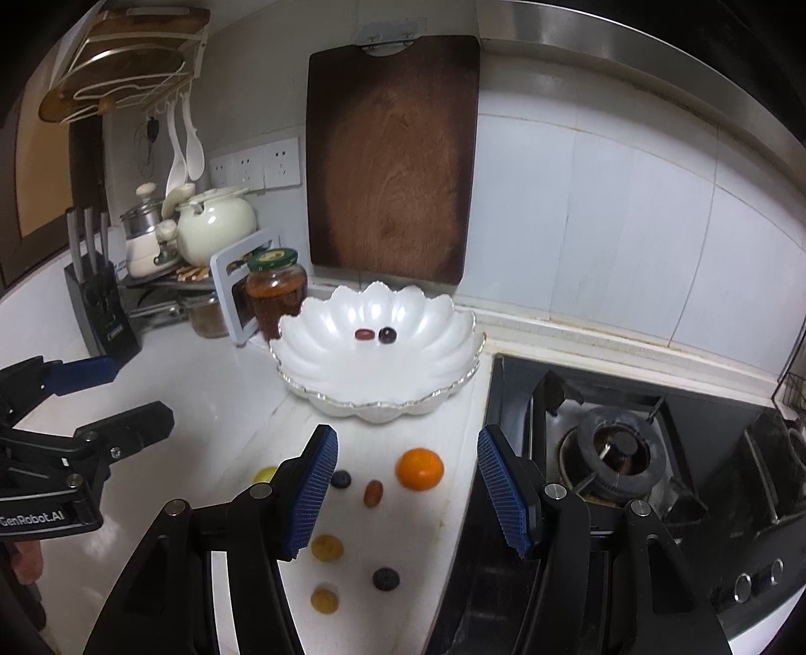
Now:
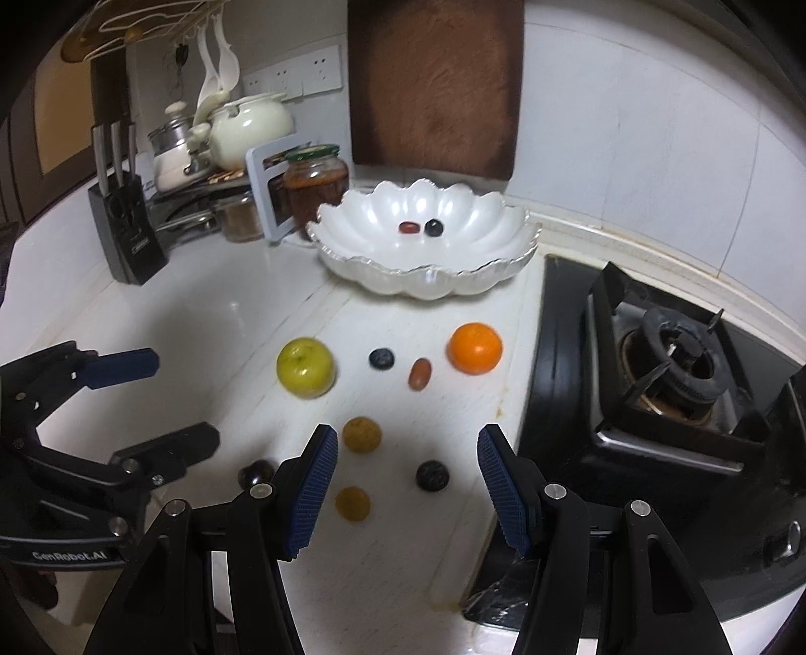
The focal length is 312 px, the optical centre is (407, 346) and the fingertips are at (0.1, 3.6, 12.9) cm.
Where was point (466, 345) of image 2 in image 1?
[411, 470]
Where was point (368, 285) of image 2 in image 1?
[325, 410]
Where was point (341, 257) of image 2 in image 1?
[299, 386]
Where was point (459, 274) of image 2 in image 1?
[405, 406]
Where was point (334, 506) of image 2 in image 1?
[310, 602]
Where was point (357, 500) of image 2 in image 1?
[327, 598]
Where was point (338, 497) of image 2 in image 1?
[312, 596]
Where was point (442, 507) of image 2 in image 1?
[395, 602]
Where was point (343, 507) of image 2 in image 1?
[316, 603]
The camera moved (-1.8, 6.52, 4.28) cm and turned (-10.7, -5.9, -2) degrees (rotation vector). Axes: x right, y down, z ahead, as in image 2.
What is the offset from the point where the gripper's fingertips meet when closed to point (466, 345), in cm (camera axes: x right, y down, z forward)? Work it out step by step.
Same point in image 1: (411, 470)
Lens distortion: too large to triangulate
Depth: about 25.0 cm
Right of the camera = (x - centre x) * depth / focal length = (466 - 407) * 25.0 / 312 = 4.7 cm
Down from the camera = (y - centre y) * depth / focal length = (345 - 346) * 25.0 / 312 = -0.1 cm
Offset = (right, down, depth) - fingertips = (4.7, -0.1, 25.0) - (0.1, 3.6, 12.9) = (4.6, -3.7, 12.1) cm
Would the fingertips close on that exact spot? no
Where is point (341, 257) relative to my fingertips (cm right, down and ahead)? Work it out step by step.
Same point in image 1: (299, 386)
Lens distortion: too large to triangulate
Depth: about 29.1 cm
Right of the camera: about -6.5 cm
Down from the camera: about -8.7 cm
Offset = (right, down, depth) - fingertips = (-6.5, -8.7, 29.1) - (0.1, 3.6, 12.9) = (-6.6, -12.3, 16.2) cm
Would the fingertips close on that exact spot? no
